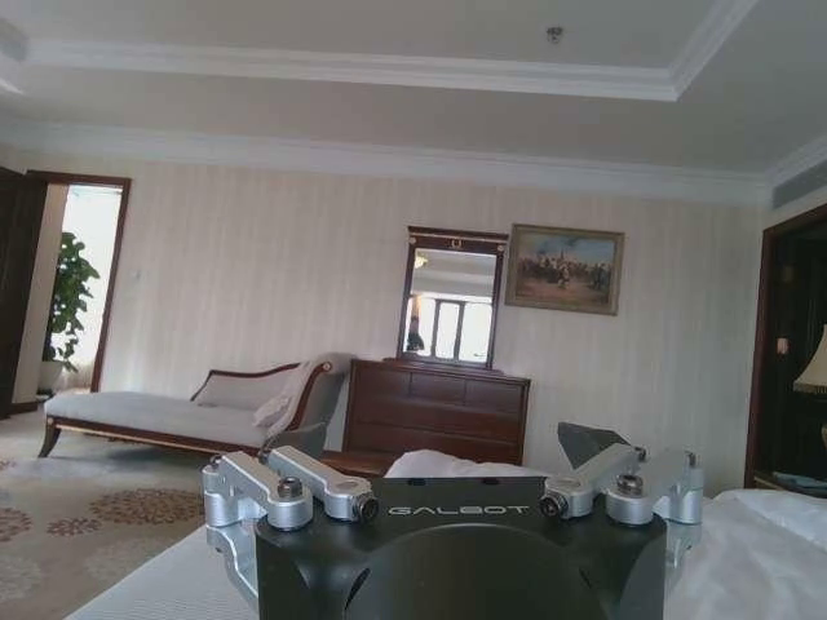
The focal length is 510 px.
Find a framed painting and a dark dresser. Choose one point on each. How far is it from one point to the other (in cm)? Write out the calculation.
Framed painting: at (561, 268), depth ≈ 362.7 cm
Dark dresser: at (406, 406), depth ≈ 321.7 cm
Difference in the image plane ≈ 142.6 cm
Depth difference = 362.7 − 321.7 = 41.0 cm
Straight-line distance = √(difference in the image plane² + depth difference²) = √(142.6² + 41.0²) = 148.4 cm
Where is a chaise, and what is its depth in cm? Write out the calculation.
Position in the image: (248, 412)
Opposite edges: (45, 405), (335, 405)
Apparent span = 335 − 45 = 290 px
True span ≈ 176.0 cm
Distance = focal length × true span / apparent span = 510 × 176.0 / 290 = 309.5 cm
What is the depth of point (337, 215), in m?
3.823
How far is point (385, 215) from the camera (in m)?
3.789
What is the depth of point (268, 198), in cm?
387.9
